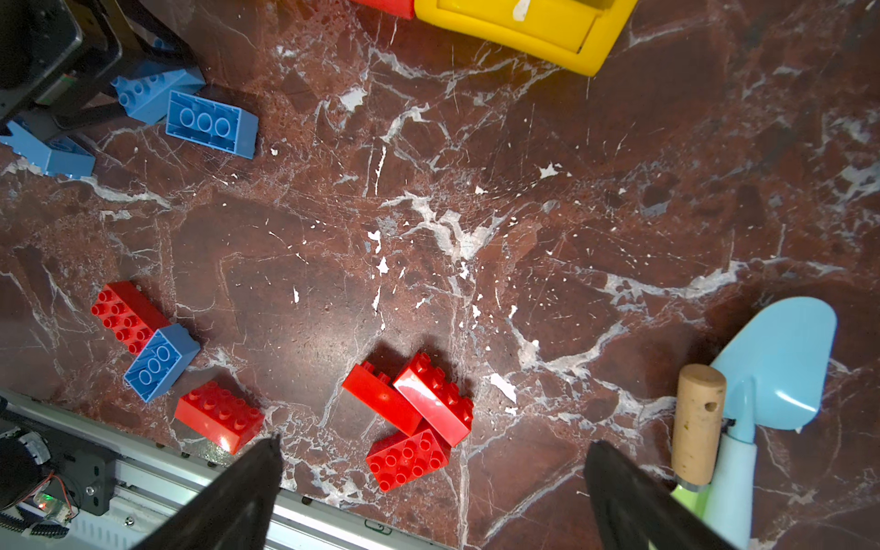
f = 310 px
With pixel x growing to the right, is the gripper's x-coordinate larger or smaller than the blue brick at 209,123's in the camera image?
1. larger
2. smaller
1
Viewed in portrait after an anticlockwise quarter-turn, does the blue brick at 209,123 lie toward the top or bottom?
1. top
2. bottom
2
